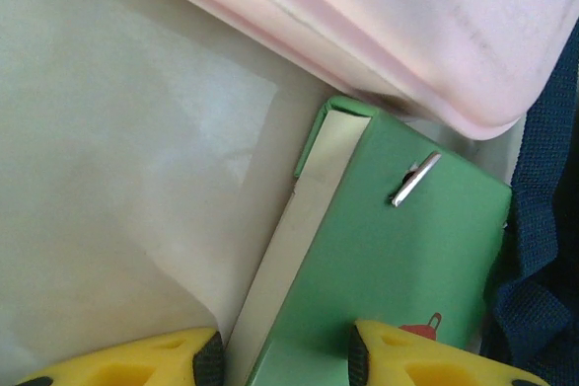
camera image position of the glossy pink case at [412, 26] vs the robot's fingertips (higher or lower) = higher
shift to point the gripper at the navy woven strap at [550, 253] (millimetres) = 78 right, 9 up
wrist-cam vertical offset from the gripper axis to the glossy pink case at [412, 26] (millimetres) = 70 up
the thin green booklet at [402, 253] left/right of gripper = right
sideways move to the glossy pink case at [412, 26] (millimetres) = 17 right
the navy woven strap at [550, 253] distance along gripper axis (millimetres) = 23
